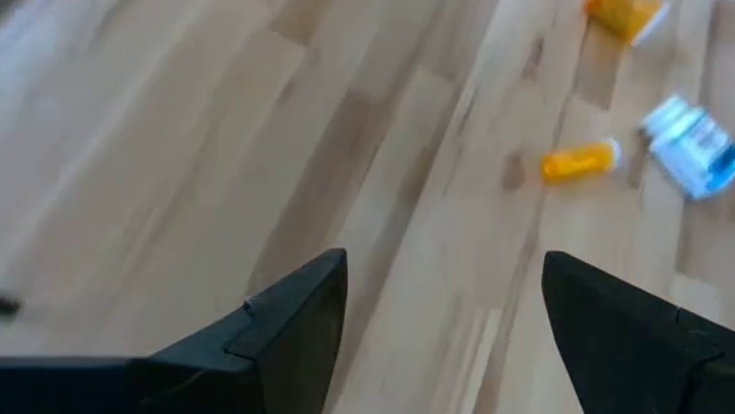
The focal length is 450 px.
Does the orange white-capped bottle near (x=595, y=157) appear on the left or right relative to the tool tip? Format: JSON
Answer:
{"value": "right"}
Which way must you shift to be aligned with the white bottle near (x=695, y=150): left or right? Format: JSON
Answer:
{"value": "right"}
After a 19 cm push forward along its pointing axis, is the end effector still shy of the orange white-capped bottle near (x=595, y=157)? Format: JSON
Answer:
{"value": true}
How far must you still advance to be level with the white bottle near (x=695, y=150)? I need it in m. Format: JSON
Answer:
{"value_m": 0.263}
